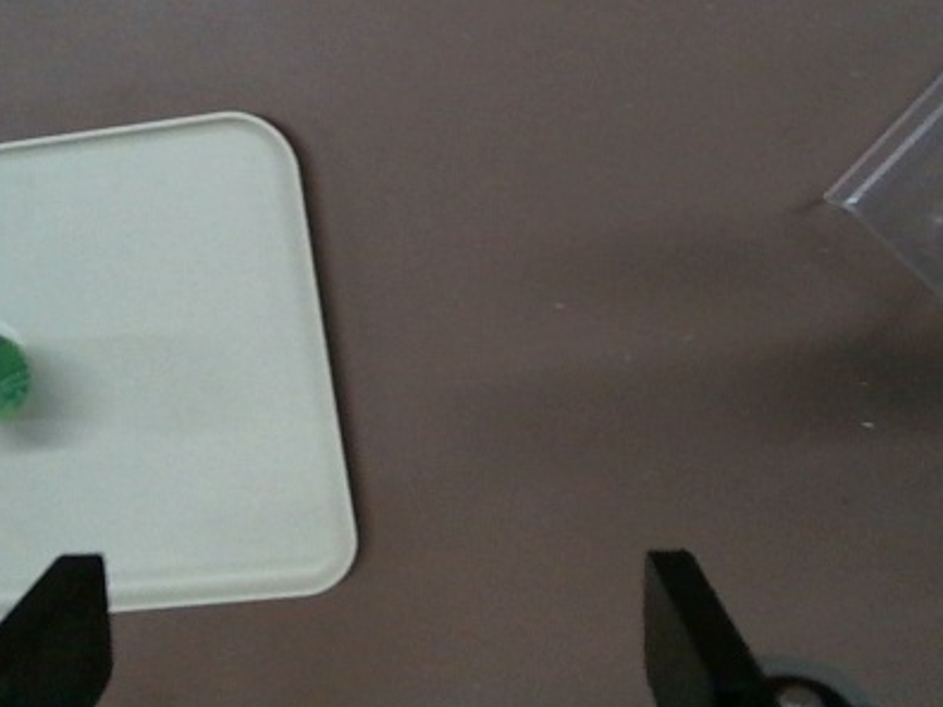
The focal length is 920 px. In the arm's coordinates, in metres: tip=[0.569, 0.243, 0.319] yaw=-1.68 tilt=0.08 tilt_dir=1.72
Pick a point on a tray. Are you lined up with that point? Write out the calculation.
Tray: pixel (137, 251)
Where the gripper would land: (469, 250)
Gap right in the image ~ -0.179 m
Gap up in the image ~ 0.001 m
Image right, in the arm's axes = (cos(yaw), sin(yaw)) = (cos(-1.68), sin(-1.68)) = (-0.109, -0.994)
Image up, in the arm's axes = (-sin(yaw), cos(yaw)) = (0.994, -0.109)
Move = gap right * image right + gap up * image up = -0.179 * (-0.109, -0.994) + 0.001 * (0.994, -0.109) = (0.021, 0.178) m
Target = tip + move = (0.569, 0.243) + (0.021, 0.178) = (0.590, 0.421) m
Distance to move = sqrt(0.021**2 + 0.178**2) = 0.179 m
Lined up (within 0.02 m)? 0.179 >= 0.02, so no
